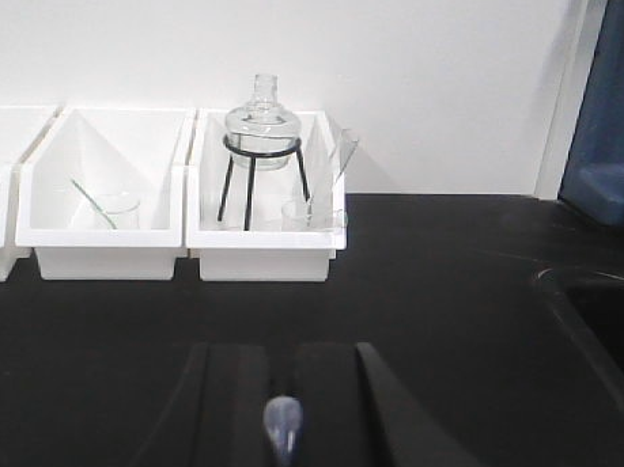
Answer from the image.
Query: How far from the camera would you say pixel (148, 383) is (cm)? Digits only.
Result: 54.1
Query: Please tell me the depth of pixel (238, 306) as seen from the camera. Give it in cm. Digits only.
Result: 63.8
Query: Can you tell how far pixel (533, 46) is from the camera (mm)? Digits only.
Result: 792
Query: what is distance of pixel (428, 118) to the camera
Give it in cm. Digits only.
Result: 82.5
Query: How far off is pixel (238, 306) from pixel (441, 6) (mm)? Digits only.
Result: 407
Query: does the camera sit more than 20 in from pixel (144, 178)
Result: Yes
